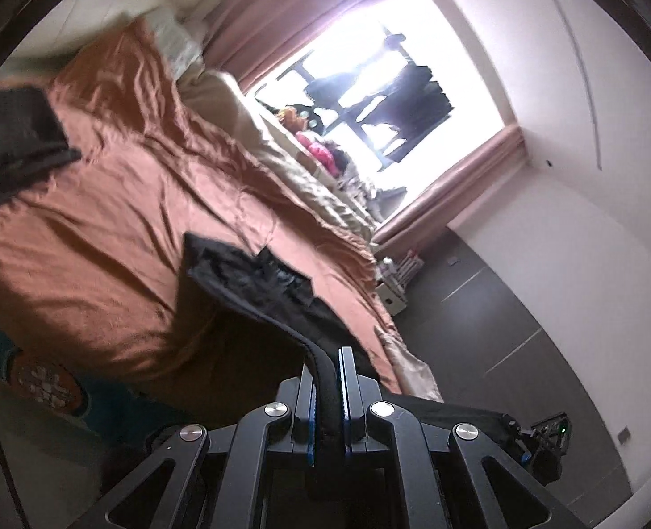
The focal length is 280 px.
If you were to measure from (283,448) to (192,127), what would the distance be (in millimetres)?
1099

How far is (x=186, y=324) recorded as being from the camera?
13.74 inches

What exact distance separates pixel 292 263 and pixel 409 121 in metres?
1.934

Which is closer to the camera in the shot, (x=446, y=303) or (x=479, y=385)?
(x=479, y=385)

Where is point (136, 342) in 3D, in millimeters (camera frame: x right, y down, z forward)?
(-217, 85, 251)

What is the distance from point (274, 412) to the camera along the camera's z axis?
73 millimetres

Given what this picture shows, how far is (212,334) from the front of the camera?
360 millimetres

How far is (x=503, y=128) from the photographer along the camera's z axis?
6.247 ft

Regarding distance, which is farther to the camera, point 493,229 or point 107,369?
point 493,229

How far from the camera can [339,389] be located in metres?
0.091

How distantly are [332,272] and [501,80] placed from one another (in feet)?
6.874

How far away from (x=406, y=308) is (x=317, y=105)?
185.2 centimetres

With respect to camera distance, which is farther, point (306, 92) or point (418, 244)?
point (418, 244)

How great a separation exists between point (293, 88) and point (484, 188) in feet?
6.338

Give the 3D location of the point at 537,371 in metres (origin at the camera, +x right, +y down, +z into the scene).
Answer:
(1.349, 0.645, 1.251)

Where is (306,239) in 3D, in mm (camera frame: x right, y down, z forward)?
(-81, -103, 1146)

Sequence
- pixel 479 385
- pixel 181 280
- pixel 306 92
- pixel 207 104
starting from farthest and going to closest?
pixel 306 92 > pixel 479 385 > pixel 207 104 > pixel 181 280

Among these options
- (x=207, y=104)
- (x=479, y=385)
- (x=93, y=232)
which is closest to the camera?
(x=93, y=232)

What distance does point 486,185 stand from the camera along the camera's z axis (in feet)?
6.970

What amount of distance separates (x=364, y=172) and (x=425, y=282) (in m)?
1.083

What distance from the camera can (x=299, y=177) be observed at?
4.596ft

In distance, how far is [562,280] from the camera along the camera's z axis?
55.99 inches

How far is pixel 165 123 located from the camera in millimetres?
719
